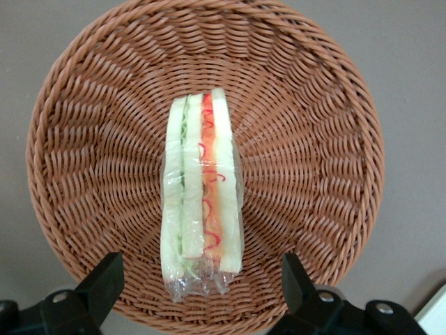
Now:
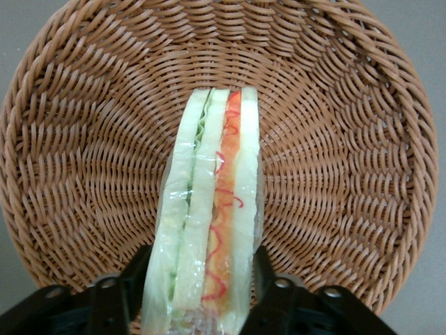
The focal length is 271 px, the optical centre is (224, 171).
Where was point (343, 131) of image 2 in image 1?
[304, 108]
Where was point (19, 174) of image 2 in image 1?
[49, 194]
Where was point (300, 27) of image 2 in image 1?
[248, 33]
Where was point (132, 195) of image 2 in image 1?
[141, 196]
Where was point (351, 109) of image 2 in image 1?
[305, 89]
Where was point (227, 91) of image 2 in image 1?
[200, 94]
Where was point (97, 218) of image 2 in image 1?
[116, 221]
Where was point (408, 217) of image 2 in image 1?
[365, 166]
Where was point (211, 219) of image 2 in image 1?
[202, 194]
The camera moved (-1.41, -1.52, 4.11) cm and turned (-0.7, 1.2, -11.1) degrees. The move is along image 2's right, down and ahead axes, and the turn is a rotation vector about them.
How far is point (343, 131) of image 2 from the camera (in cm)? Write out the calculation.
Match in image 1: (304, 108)
Lens distortion: small
Corrected for the turn = (304, 108) rotated by (0.7, -1.2, 11.1) degrees = (309, 121)
Shift in x = 309 − 343 = -34 px
Pixels from centre = 309 − 224 = 85 px
Depth = (focal length × move right − pixels from centre × move ahead) / shift = (271 × (-1.41) − 85 × 4.11) / (-34) = (-382.11 − 349.35) / (-34) = -731.46 / (-34) = 21.5 cm
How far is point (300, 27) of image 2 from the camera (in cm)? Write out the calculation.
Match in image 1: (248, 33)
Lens distortion: small
Corrected for the turn = (248, 33) rotated by (0.7, -1.2, 11.1) degrees = (269, 36)
Shift in x = 269 − 300 = -31 px
Pixels from centre = 269 − 224 = 45 px
Depth = (focal length × move right − pixels from centre × move ahead) / shift = (271 × (-1.41) − 45 × 4.11) / (-31) = (-382.11 − 184.95) / (-31) = -567.06 / (-31) = 18.3 cm
